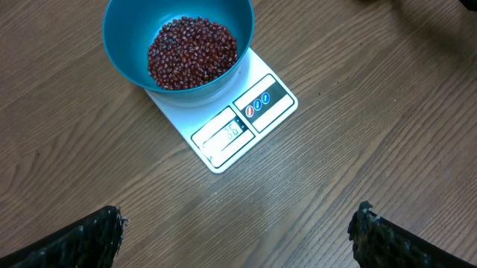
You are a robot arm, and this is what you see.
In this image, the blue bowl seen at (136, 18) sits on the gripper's left.
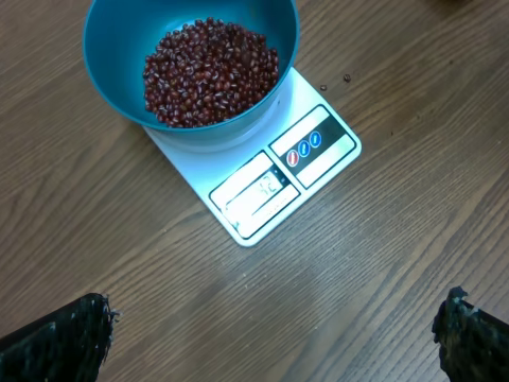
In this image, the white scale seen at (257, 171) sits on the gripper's left.
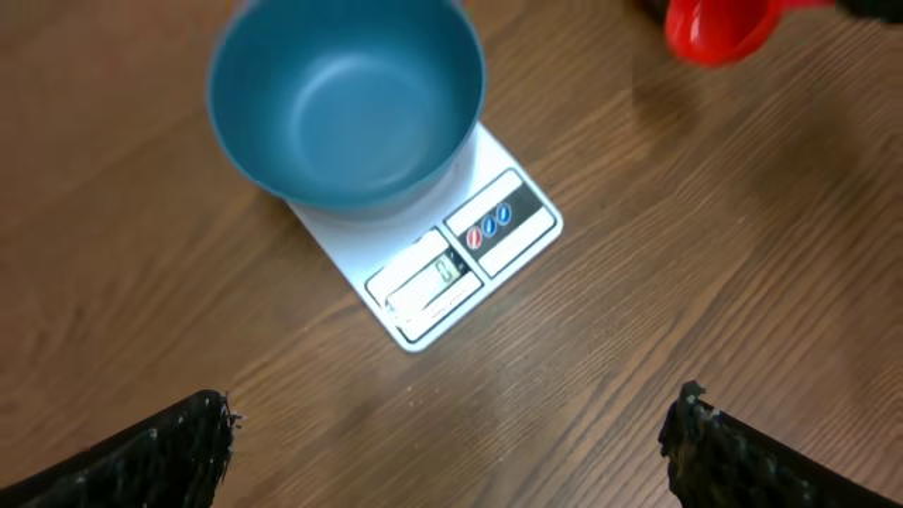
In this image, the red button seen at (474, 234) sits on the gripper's right.
